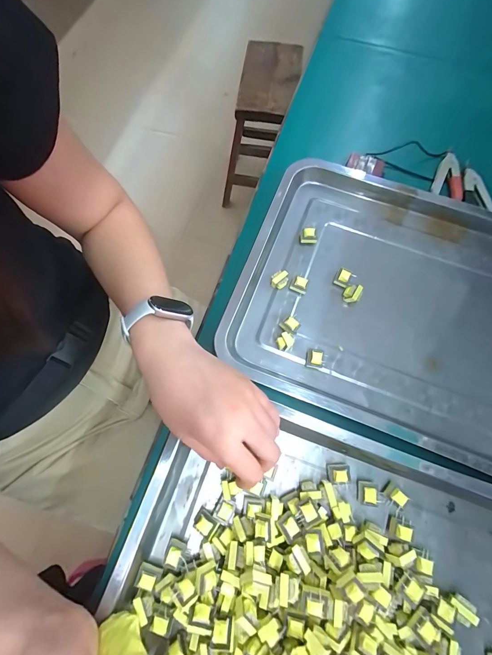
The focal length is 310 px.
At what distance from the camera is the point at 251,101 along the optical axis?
0.897 metres

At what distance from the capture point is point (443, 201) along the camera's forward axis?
14.65 inches

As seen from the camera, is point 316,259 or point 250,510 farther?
point 316,259

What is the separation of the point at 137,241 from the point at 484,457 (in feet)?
1.351

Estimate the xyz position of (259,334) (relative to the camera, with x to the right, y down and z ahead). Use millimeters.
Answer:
(15, 7, 346)

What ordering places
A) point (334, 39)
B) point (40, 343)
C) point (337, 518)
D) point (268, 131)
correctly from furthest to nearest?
1. point (268, 131)
2. point (334, 39)
3. point (337, 518)
4. point (40, 343)

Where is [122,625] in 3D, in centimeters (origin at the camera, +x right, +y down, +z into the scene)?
(-9.6, 23.3, 24.3)

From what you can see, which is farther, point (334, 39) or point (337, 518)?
point (334, 39)

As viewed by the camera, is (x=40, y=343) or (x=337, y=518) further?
(x=337, y=518)

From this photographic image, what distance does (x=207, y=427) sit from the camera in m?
0.243

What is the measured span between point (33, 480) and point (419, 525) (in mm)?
448

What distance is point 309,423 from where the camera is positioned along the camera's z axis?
30.0cm

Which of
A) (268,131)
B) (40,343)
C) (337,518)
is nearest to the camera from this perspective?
(40,343)

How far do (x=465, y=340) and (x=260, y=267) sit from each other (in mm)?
244

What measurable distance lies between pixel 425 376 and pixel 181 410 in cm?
26.3

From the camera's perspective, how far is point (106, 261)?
0.328 meters

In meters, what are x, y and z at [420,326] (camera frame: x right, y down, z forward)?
(0.197, -0.001, 0.349)

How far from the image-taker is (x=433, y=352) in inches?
13.52

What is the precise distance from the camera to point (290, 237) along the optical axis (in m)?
0.385

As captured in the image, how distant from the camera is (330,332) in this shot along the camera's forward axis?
0.354m

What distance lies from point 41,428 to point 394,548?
16.06 inches

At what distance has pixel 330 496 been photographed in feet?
0.948

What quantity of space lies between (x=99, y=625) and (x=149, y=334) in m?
0.231
